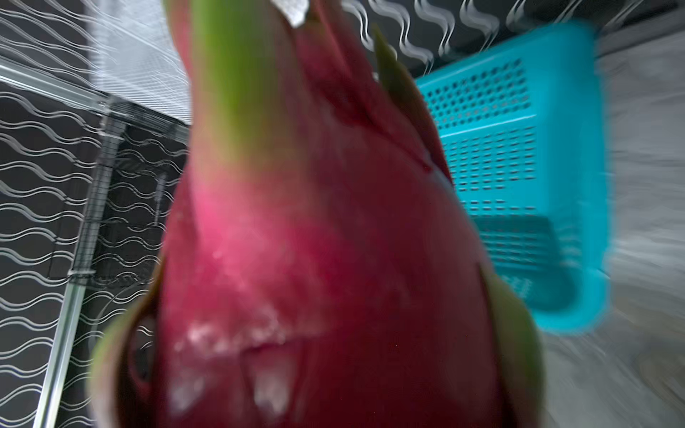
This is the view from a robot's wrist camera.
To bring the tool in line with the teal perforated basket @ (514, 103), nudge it right.
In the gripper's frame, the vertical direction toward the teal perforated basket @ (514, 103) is up.
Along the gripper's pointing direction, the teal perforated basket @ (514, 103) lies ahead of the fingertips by 0.28 m.
